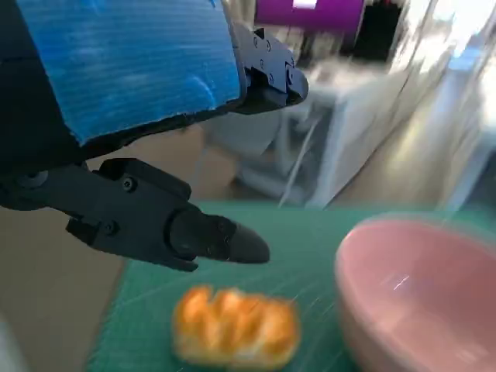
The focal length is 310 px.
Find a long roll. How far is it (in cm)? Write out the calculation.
Location: (234, 328)
Edges: (173, 322), (299, 335)
Span in the image = √((299 − 173)² + (335 − 322)²) = 127 px
True span ≈ 11.0 cm
Depth = focal length × true span ÷ span in the image = 310 × 11.0 ÷ 127 = 26.9 cm
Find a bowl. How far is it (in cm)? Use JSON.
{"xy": [422, 287], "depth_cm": 31.9}
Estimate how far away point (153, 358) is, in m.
0.26
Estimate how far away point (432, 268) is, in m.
0.32
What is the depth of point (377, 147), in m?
2.07
